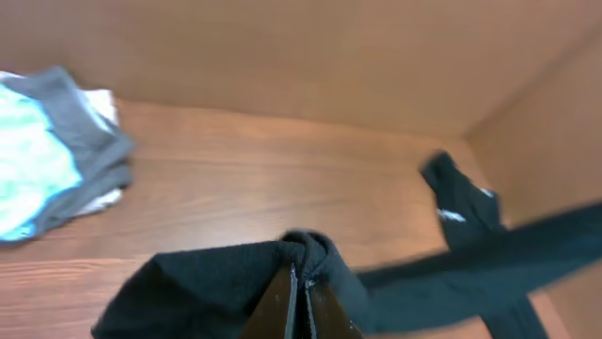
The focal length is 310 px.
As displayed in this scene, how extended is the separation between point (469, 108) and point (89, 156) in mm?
1008

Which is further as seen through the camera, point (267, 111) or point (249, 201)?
point (267, 111)

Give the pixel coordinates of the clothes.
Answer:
(207, 287)

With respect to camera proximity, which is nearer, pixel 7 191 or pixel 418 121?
pixel 7 191

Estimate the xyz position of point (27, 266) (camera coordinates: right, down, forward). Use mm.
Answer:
(-436, 153, 479)

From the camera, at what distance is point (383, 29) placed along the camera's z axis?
2.101 ft

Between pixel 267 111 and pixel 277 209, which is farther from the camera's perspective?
pixel 267 111

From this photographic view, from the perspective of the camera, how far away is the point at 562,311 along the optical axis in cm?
83.0

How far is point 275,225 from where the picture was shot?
67.0 centimetres

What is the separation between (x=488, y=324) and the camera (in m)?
0.726

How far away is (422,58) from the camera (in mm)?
734

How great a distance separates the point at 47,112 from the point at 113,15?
0.207 metres

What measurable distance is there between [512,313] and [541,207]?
0.321 metres

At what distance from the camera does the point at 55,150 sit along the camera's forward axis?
515 mm

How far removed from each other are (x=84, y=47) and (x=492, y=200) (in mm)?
1132

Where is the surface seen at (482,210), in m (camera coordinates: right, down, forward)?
(0.543, 0.121, 0.919)

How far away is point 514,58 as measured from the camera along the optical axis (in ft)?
2.564

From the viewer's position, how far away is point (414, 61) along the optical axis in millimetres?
736
